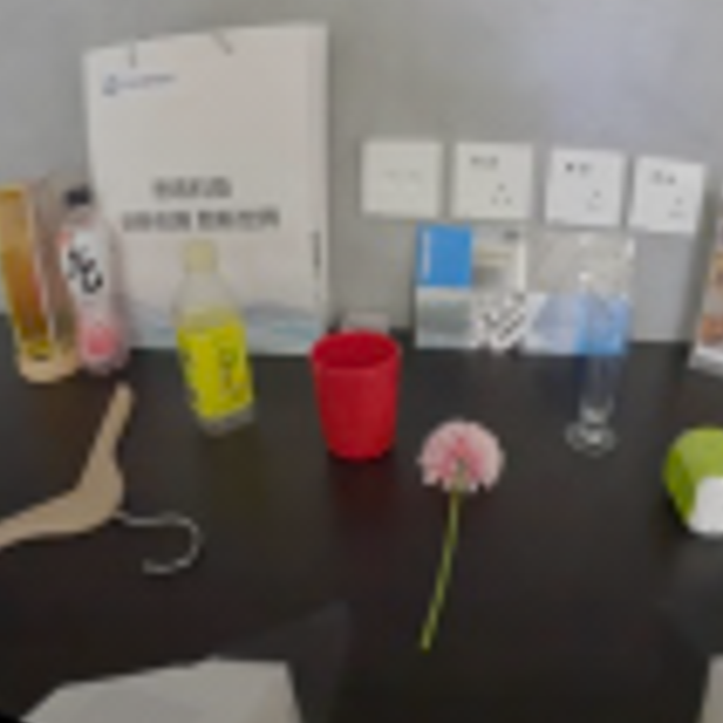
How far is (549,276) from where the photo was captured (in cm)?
64.6

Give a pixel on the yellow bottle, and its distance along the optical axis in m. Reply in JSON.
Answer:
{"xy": [214, 358], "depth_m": 0.499}

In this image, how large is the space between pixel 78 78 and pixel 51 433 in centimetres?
44.8

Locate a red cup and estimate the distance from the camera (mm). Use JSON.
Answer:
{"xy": [358, 392], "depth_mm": 459}

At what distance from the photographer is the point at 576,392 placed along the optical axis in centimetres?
57.5

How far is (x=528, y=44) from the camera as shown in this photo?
552mm

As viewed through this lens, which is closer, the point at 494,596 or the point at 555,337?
the point at 494,596

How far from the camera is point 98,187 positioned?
1.972 ft

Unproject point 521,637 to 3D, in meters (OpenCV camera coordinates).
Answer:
(0.090, 0.170, 0.325)

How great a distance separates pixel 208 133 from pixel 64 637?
1.531ft

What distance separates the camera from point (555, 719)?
0.889 ft

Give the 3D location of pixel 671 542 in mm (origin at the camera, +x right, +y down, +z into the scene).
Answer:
(219, 136, 378)

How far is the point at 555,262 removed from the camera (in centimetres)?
64.1

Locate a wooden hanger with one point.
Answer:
(51, 508)

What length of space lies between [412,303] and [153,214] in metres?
0.32

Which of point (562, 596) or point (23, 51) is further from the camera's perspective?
point (23, 51)

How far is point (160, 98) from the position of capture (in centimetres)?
54.2

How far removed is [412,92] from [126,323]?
1.362 feet

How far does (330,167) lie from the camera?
652mm

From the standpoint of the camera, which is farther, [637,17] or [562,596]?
[637,17]

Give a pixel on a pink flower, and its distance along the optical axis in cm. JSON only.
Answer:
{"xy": [460, 460], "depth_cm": 45.0}
